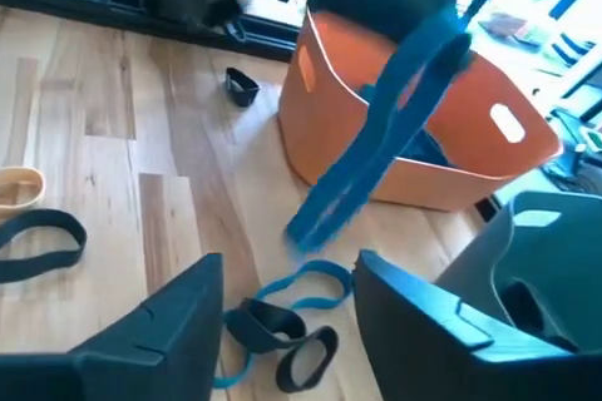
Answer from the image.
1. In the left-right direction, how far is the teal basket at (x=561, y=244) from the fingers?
28.9 centimeters right, more or less.
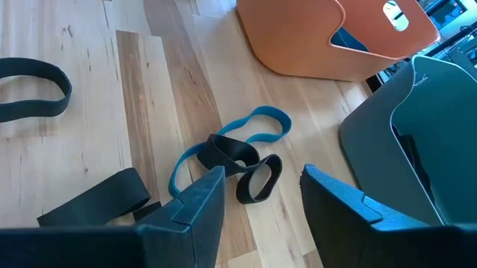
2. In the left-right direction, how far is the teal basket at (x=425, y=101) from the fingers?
25.6 centimeters right, more or less.
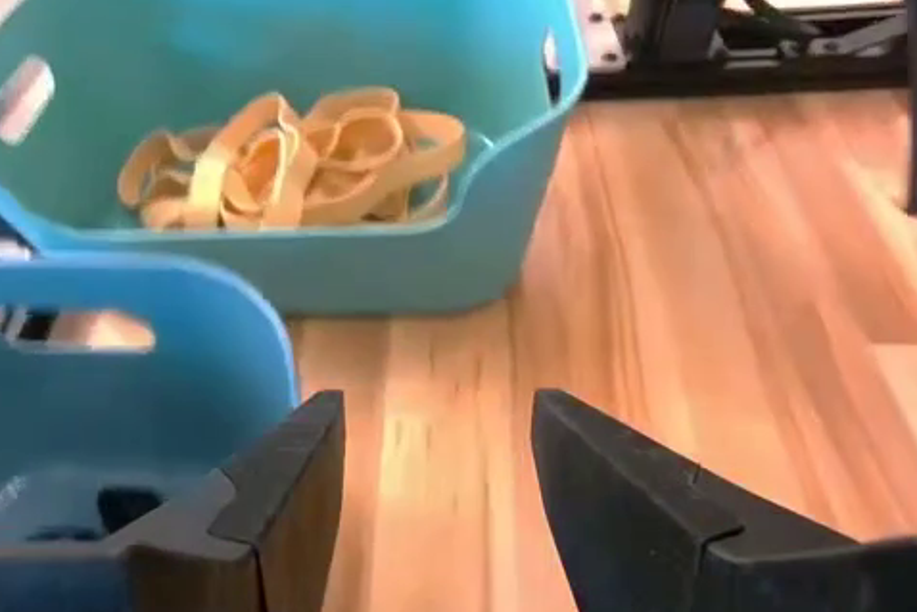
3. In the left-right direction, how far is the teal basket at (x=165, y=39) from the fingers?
14.8 centimeters left, more or less.
